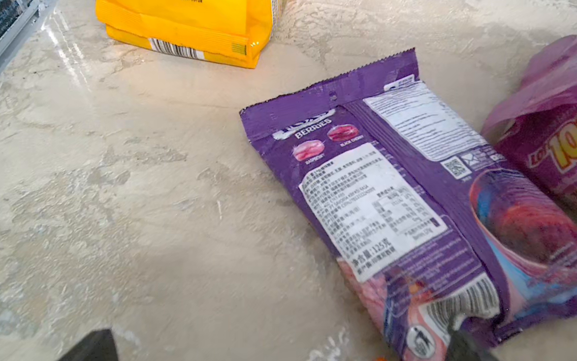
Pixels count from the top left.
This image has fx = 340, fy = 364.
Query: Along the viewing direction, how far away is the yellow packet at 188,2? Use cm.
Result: Looks like 22.2 cm.
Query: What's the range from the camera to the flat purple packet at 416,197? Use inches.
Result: I'd estimate 6.8 in.
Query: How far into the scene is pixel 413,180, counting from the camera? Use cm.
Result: Close to 17.8 cm.
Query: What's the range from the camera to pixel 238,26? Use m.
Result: Approximately 0.228 m.
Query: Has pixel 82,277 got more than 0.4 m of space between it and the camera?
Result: no
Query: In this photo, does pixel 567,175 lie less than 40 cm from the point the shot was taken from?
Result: yes
